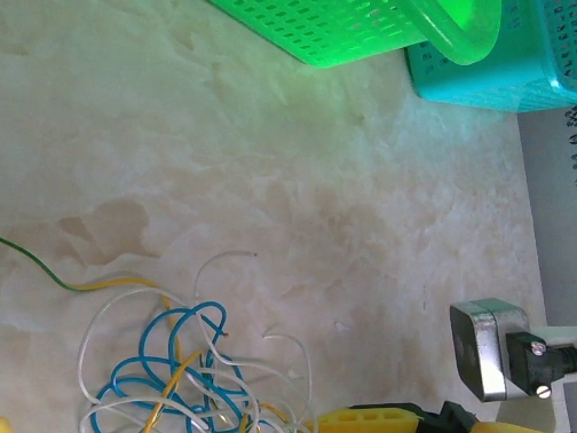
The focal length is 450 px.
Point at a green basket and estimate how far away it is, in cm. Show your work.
Pixel: (326, 33)
Opposite edges: (258, 33), (497, 33)
Span in the image = 497 - 258 = 239 px
Physical span ≈ 13.1 cm
Depth = focal length * physical span / span in the image = 450 * 13.1 / 239 = 24.7 cm
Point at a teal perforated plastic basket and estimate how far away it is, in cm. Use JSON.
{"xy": [547, 62], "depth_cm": 28.9}
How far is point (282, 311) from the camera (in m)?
0.251
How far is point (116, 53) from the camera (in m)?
0.198
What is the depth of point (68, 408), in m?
0.169
